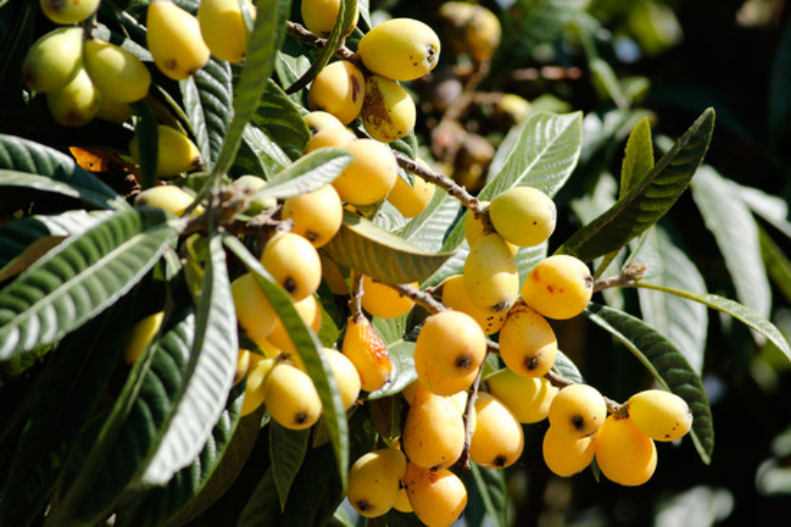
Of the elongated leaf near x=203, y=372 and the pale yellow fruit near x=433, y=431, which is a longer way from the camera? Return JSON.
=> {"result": "pale yellow fruit"}
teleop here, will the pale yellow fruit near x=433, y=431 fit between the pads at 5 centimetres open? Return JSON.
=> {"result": true}
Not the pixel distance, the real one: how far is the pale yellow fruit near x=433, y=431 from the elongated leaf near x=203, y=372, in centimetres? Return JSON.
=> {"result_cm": 17.1}
